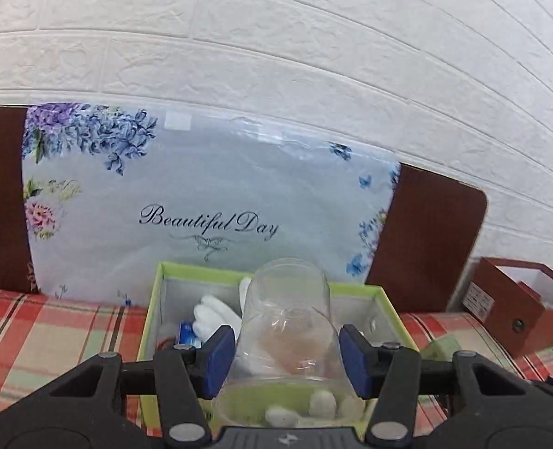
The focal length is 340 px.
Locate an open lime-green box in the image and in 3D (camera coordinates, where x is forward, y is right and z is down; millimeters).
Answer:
[200,270], at (375, -85, 50)

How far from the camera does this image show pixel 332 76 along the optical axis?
39.3 cm

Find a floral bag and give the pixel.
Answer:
(209,213)

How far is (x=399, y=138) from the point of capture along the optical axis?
44.7 centimetres

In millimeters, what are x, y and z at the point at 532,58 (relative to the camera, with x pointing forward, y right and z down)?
(432, 451, -310)

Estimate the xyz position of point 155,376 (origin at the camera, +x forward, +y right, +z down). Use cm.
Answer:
(8.0, -3.2, 4.0)

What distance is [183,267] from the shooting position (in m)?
0.371

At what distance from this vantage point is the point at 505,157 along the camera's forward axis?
1.648 feet

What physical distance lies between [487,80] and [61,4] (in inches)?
23.69

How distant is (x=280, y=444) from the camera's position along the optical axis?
5.3 cm

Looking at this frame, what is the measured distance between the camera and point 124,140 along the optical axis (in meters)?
0.346

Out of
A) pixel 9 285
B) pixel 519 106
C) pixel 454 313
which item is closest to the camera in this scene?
pixel 9 285

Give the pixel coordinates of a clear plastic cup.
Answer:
[288,306]

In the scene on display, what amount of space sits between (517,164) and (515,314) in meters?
0.273

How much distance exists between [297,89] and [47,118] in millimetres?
297

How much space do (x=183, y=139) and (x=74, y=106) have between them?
140 millimetres

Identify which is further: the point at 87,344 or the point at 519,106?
the point at 519,106

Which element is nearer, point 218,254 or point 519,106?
point 218,254

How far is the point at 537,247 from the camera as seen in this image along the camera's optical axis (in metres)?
0.629

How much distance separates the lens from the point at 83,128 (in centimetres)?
32.8
